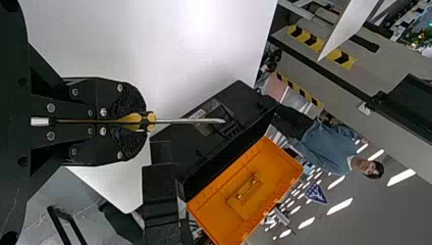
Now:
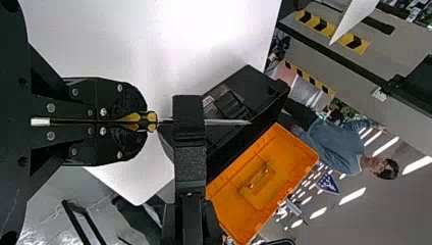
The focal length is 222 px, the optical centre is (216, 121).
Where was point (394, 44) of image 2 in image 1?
[379, 62]
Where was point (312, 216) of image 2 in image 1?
[300, 226]
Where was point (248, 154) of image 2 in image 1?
[236, 165]
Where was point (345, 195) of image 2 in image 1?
[333, 205]
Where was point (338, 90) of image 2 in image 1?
[326, 103]
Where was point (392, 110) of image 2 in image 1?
[377, 124]
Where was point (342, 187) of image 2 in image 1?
[330, 197]
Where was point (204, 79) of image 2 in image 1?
[196, 93]
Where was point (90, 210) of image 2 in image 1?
[76, 217]
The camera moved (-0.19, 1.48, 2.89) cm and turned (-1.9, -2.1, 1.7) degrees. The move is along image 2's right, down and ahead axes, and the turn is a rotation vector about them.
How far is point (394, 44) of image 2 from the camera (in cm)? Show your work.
Same point in image 1: (379, 62)
Lens distortion: small
Corrected for the turn = (379, 62) rotated by (1.9, 2.1, -1.7) degrees = (392, 47)
Disparity in y = 47 − 44 = 3 px, too small to triangulate
Depth by eye ≈ 208.9 cm
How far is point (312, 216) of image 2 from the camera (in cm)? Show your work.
Same point in image 1: (300, 226)
Lens distortion: small
Corrected for the turn = (300, 226) rotated by (1.9, 2.1, -1.7) degrees = (311, 216)
Disparity in x = 311 − 312 = -1 px, too small to triangulate
Depth by eye ≈ 553.4 cm
